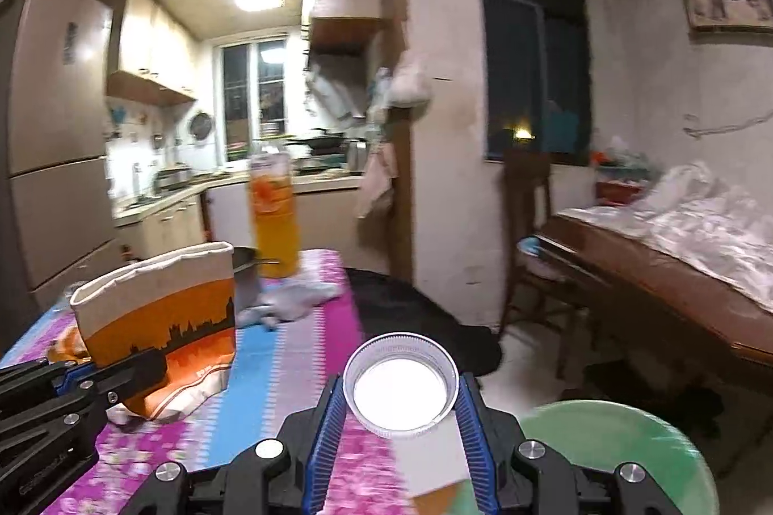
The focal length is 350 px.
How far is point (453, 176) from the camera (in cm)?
149.5
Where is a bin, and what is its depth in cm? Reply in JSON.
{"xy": [629, 451], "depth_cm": 29.8}
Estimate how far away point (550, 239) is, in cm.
81.6
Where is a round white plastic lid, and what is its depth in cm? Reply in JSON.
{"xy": [396, 389], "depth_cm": 12.5}
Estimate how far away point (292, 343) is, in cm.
44.8
